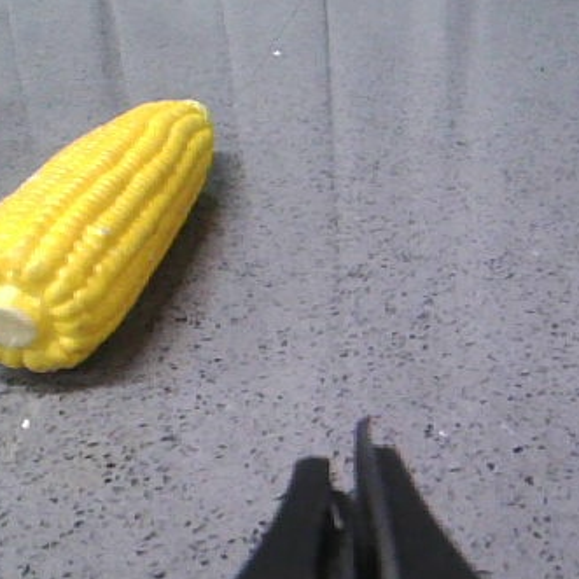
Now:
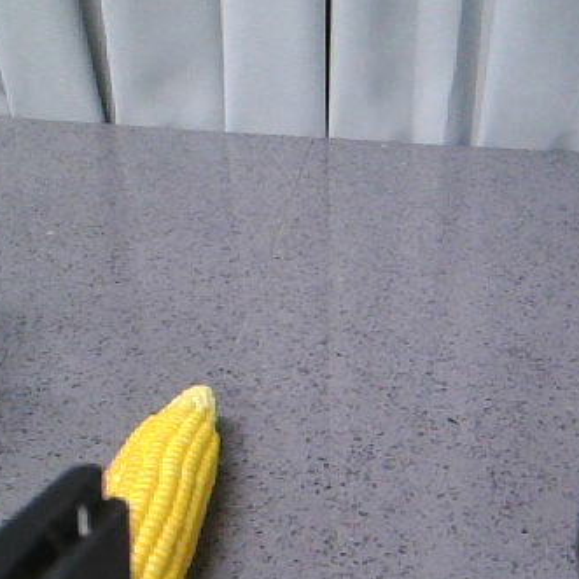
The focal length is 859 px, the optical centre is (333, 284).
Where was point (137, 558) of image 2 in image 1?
[123, 170]
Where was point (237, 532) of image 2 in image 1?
[234, 218]
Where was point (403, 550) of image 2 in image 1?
[412, 222]
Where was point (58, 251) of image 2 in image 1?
[48, 62]
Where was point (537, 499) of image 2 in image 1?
[555, 185]
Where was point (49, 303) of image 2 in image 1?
[39, 92]
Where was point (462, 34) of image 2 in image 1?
out of view
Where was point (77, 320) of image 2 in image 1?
[67, 101]
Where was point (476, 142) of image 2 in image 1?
out of view
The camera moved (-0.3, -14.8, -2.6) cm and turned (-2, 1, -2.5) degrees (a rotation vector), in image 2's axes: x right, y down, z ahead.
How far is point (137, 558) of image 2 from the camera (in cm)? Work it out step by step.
Same point in image 1: (123, 170)
Lens distortion: small
With the camera's turn undone = (123, 170) rotated by (2, -1, 2.5) degrees = (112, 129)
Disparity in y = 129 - 558 = -429 px
Pixels from centre = 129 - 284 = -155 px
Depth = (focal length · move down - pixels from centre · move ahead) / disparity = (859 · (-14.8) - (-155) · (-2.6)) / (-429) = (-12713.2 - 403) / (-429) = -13116.2 / (-429) = 30.6 cm
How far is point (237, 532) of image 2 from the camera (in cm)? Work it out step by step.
Same point in image 1: (234, 218)
Lens distortion: small
With the camera's turn undone = (234, 218) rotated by (2, -1, 2.5) degrees = (222, 183)
Disparity in y = 183 - 532 = -349 px
Pixels from centre = 183 - 284 = -101 px
Depth = (focal length · move down - pixels from centre · move ahead) / disparity = (859 · (-14.8) - (-101) · (-2.6)) / (-349) = (-12713.2 - 262.6) / (-349) = -12975.8 / (-349) = 37.2 cm
